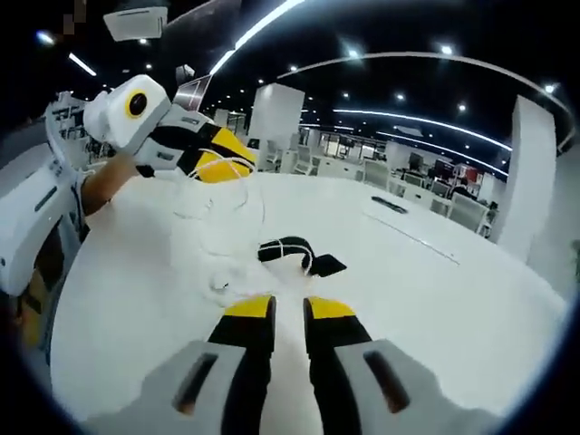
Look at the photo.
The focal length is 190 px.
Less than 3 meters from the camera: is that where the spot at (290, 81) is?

No

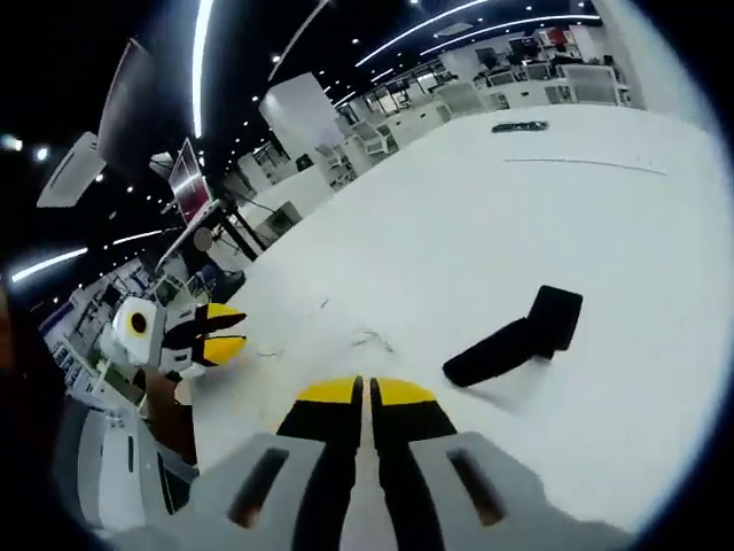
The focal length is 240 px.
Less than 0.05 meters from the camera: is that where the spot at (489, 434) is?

No

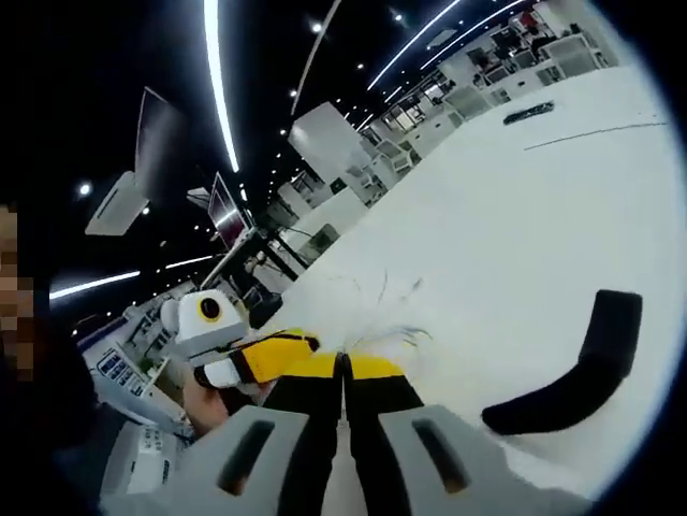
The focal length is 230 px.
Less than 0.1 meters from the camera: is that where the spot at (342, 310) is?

No

